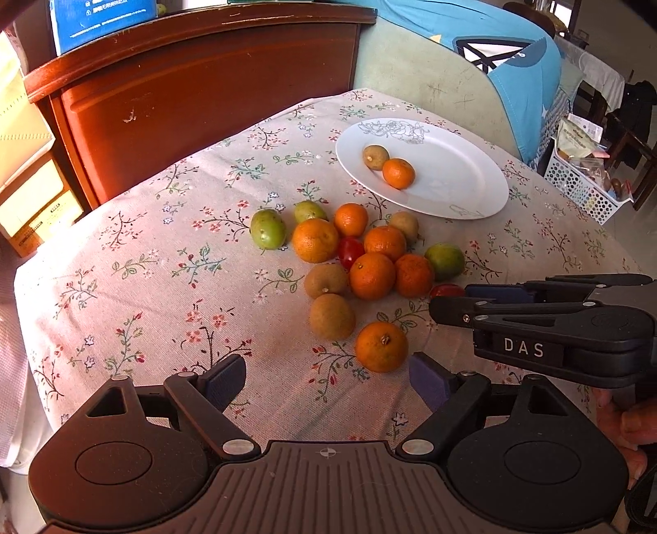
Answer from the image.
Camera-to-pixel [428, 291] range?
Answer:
About 8.4 inches
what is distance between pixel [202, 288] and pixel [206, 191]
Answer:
About 4.7 inches
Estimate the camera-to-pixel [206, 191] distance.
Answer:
About 10.8 inches
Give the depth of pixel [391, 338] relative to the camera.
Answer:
About 6.6 inches
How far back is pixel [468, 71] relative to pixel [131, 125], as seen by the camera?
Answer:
About 3.7 inches
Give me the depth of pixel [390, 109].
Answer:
About 16.1 inches
